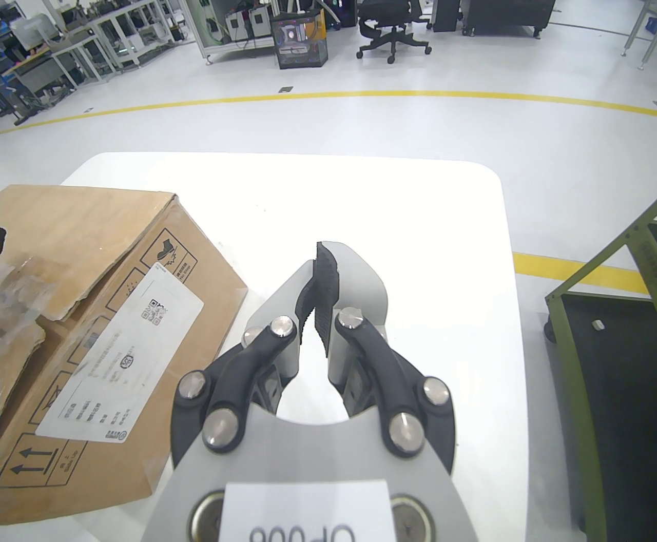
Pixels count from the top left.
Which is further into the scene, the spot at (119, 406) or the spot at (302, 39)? The spot at (302, 39).
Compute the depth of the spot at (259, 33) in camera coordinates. Around 8.4 feet.
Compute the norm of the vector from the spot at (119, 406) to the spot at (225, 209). Around 1.1 feet.
